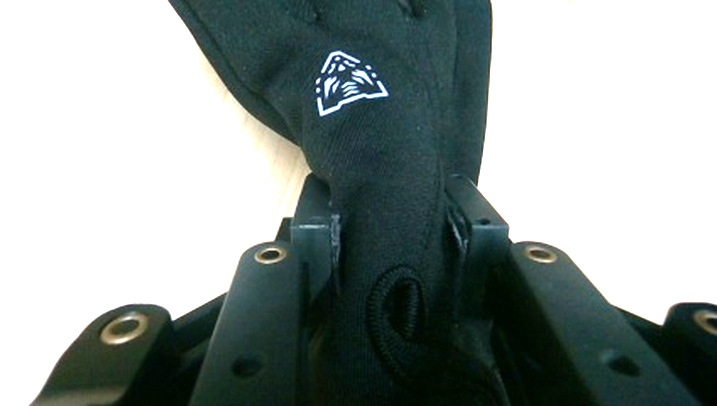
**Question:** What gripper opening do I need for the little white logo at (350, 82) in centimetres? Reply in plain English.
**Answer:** 1.6 cm

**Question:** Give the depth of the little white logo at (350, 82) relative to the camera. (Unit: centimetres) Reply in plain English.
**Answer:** 9.5 cm, roughly.

